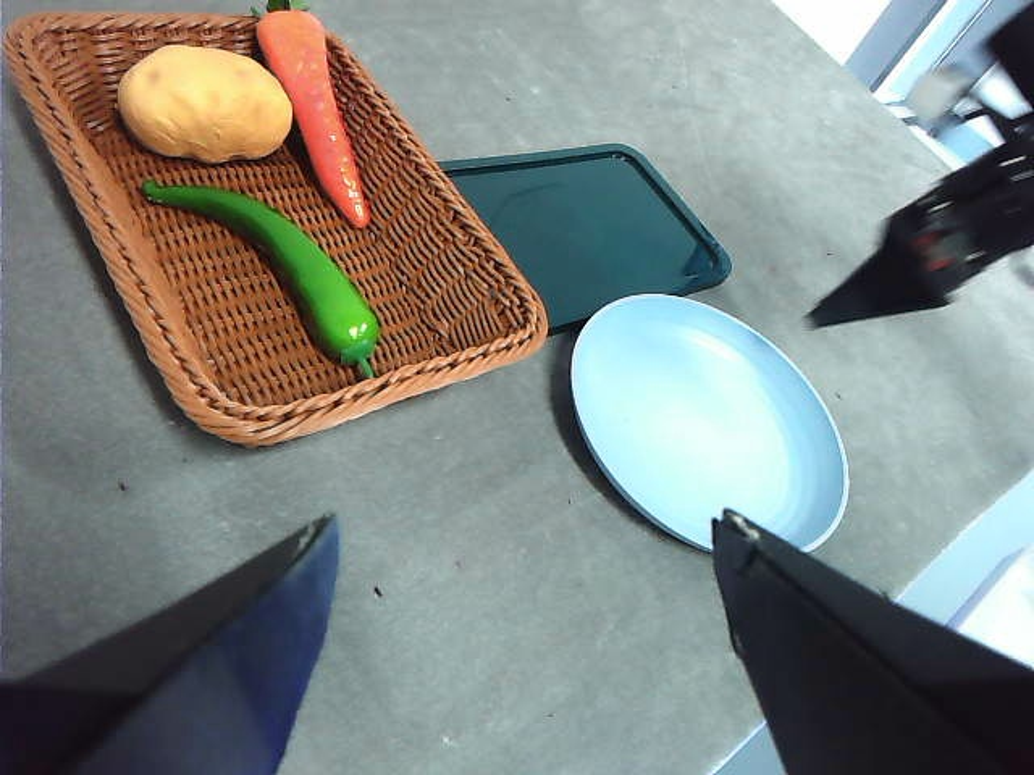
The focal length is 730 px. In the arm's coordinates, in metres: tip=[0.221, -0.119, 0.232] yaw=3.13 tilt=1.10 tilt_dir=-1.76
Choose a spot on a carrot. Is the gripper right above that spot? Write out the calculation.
Carrot: pixel (315, 96)
Where the gripper would land: below the picture
Error right in the picture ≈ -0.088 m
Error up in the picture ≈ 0.358 m
Picture right, in the arm's axes = (cos(yaw), sin(yaw)) = (cos(3.13), sin(3.13)) = (-1.000, 0.012)
Picture up, in the arm's axes = (-sin(yaw), cos(yaw)) = (-0.012, -1.000)
Move = error right × picture right + error up × picture up = -0.088 × (-1.000, 0.012) + 0.358 × (-0.012, -1.000) = (0.084, -0.359) m
Goal = tip + move = (0.221, -0.119) + (0.084, -0.359) = (0.305, -0.478) m
Distance to move = √(0.084² + (-0.359)²) = 0.369 m
Lined up (within 0.02 m)? 0.369 ≥ 0.02, so no
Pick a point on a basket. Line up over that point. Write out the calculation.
Basket: pixel (469, 331)
Where the gripper would land: below the picture
Error right in the picture ≈ 0.026 m
Error up in the picture ≈ 0.237 m
Picture right, in the arm's axes = (cos(yaw), sin(yaw)) = (cos(3.13), sin(3.13)) = (-1.000, 0.012)
Picture up, in the arm's axes = (-sin(yaw), cos(yaw)) = (-0.012, -1.000)
Move = error right × picture right + error up × picture up = 0.026 × (-1.000, 0.012) + 0.237 × (-0.012, -1.000) = (-0.029, -0.237) m
Goal = tip + move = (0.221, -0.119) + (-0.029, -0.237) = (0.192, -0.356) m
Distance to move = √((-0.029)² + (-0.237)²) = 0.239 m
Already lined up (within 0.02 m)? 0.239 ≥ 0.02, so no
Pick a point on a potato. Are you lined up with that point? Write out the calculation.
Potato: pixel (201, 99)
Where the gripper would land: below the picture
Error right in the picture ≈ -0.142 m
Error up in the picture ≈ 0.316 m
Picture right, in the arm's axes = (cos(yaw), sin(yaw)) = (cos(3.13), sin(3.13)) = (-1.000, 0.012)
Picture up, in the arm's axes = (-sin(yaw), cos(yaw)) = (-0.012, -1.000)
Move = error right × picture right + error up × picture up = -0.142 × (-1.000, 0.012) + 0.316 × (-0.012, -1.000) = (0.138, -0.318) m
Goal = tip + move = (0.221, -0.119) + (0.138, -0.318) = (0.359, -0.437) m
Distance to move = √(0.138² + (-0.318)²) = 0.347 m
Lined up (within 0.02 m)? 0.347 ≥ 0.02, so no
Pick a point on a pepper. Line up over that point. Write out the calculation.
Pepper: pixel (277, 260)
Where the gripper would land: below the picture
Error right in the picture ≈ -0.084 m
Error up in the picture ≈ 0.246 m
Picture right, in the arm's axes = (cos(yaw), sin(yaw)) = (cos(3.13), sin(3.13)) = (-1.000, 0.012)
Picture up, in the arm's axes = (-sin(yaw), cos(yaw)) = (-0.012, -1.000)
Move = error right × picture right + error up × picture up = -0.084 × (-1.000, 0.012) + 0.246 × (-0.012, -1.000) = (0.081, -0.247) m
Goal = tip + move = (0.221, -0.119) + (0.081, -0.247) = (0.302, -0.366) m
Distance to move = √(0.081² + (-0.247)²) = 0.260 m
Already lined up (within 0.02 m)? 0.260 ≥ 0.02, so no
